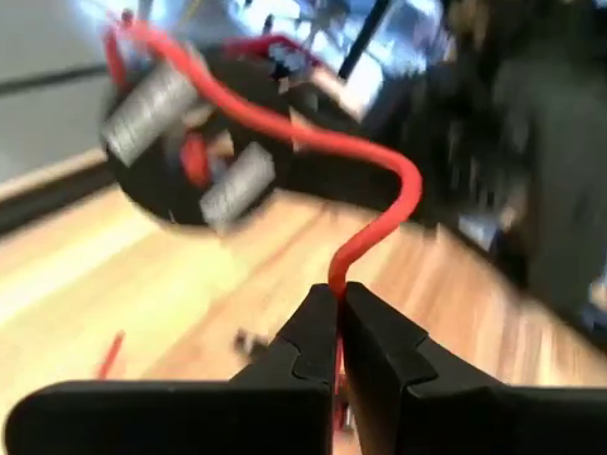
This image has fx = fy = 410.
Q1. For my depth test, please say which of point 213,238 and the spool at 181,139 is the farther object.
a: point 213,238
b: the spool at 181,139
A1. a

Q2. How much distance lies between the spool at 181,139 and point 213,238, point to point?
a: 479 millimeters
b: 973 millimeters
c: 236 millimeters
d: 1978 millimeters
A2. c

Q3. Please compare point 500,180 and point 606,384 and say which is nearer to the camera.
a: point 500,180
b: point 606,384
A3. a

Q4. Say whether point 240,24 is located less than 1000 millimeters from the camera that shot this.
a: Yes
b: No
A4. b

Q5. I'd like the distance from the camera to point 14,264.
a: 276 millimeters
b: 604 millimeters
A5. a

